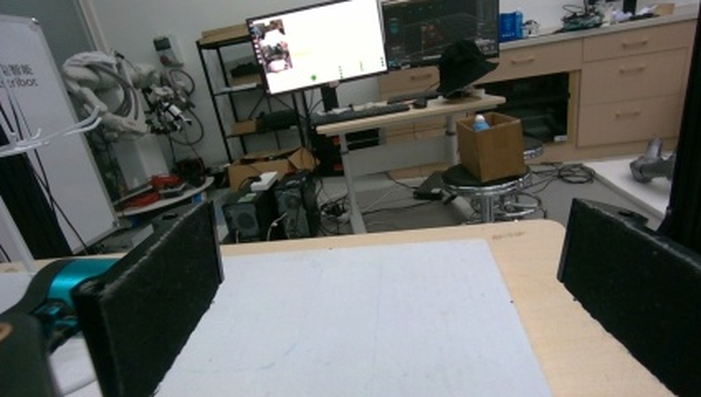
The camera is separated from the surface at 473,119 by 130.8 cm.
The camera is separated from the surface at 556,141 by 250.6 cm.
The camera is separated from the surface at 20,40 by 203.0 cm.
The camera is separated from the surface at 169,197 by 282.2 cm.
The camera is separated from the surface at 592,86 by 231.5 cm.
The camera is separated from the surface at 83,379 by 31.2 cm.
